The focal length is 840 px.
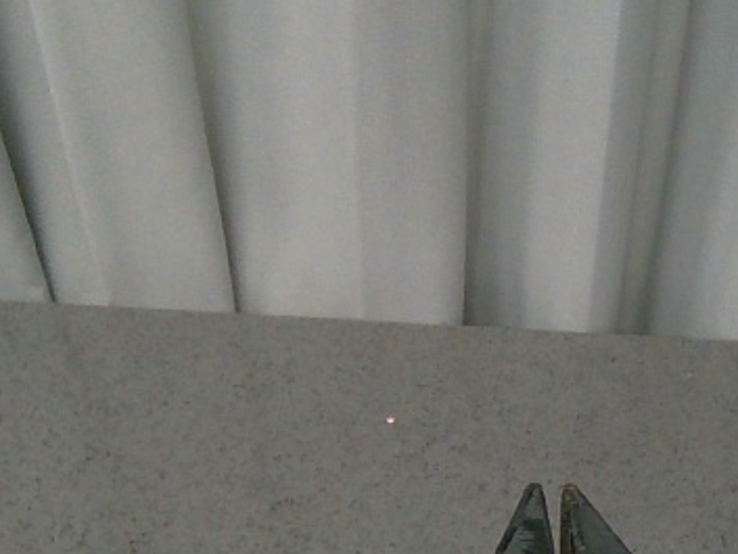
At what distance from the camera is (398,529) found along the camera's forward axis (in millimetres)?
450

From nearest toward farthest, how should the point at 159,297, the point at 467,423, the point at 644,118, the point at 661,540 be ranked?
the point at 661,540 < the point at 467,423 < the point at 644,118 < the point at 159,297

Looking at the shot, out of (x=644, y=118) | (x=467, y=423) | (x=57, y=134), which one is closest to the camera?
(x=467, y=423)

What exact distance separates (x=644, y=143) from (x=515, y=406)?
206 millimetres

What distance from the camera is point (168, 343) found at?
0.616 metres

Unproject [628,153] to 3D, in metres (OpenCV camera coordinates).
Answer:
(0.178, -0.085, 0.560)

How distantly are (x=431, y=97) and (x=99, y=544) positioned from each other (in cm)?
33.4

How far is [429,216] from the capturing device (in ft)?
1.948

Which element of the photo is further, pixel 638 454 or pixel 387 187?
pixel 387 187

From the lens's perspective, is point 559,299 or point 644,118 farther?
point 559,299

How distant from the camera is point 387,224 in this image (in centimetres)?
60.0

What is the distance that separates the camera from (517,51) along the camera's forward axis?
0.542m

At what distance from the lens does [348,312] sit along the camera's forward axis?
25.52 inches

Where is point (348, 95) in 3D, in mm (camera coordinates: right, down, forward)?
(-12, -118, 554)

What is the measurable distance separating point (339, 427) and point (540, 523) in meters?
0.445

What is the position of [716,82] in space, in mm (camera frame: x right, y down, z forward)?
(234, -131, 544)

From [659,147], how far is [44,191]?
17.48 inches

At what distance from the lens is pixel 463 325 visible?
0.664 m

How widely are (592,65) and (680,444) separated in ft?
0.808

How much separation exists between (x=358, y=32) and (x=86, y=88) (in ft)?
0.587

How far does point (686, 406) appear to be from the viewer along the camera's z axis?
52.7 centimetres

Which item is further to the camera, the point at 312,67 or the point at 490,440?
the point at 312,67

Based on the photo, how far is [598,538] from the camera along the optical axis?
0.279 ft
